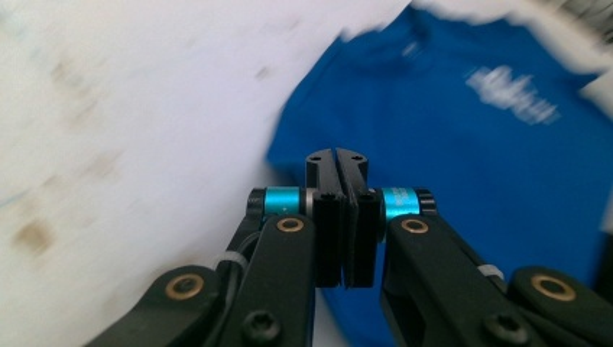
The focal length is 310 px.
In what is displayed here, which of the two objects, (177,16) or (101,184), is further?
(177,16)

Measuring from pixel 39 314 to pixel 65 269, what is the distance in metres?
0.02

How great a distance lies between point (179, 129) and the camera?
0.20m

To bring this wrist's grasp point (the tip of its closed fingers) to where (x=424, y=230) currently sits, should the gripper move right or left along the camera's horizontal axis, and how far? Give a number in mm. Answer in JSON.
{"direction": "right", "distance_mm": 18}

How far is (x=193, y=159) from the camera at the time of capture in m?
0.19

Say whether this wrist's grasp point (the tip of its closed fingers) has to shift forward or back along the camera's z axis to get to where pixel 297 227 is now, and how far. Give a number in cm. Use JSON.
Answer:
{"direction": "back", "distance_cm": 3.8}

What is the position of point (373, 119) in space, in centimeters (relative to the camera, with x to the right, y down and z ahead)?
(5.4, -4.4, 25.3)

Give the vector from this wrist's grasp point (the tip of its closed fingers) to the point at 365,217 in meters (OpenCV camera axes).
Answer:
(0.006, 0.004, -0.029)

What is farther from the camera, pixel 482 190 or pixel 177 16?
pixel 177 16

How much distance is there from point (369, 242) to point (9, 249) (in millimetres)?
163

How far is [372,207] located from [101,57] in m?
0.23

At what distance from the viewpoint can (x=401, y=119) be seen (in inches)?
10.28

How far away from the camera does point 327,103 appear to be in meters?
0.25

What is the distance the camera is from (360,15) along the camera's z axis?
1.179ft

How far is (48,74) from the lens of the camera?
199mm

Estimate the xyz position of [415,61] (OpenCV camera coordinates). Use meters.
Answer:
(0.106, -0.110, 0.306)

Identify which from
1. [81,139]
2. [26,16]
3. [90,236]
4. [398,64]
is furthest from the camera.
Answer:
[398,64]

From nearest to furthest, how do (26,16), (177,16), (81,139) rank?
(81,139)
(26,16)
(177,16)

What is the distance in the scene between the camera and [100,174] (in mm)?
173

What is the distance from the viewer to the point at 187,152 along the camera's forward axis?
19.6 cm

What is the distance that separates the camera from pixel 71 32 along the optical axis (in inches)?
8.80

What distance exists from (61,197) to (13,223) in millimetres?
21

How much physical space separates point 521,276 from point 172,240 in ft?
0.50

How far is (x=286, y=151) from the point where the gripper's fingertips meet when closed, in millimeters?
102

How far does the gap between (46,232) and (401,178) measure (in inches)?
8.25

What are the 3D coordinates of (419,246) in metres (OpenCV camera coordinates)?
(0.025, 0.016, 0.068)

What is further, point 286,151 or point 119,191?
point 286,151
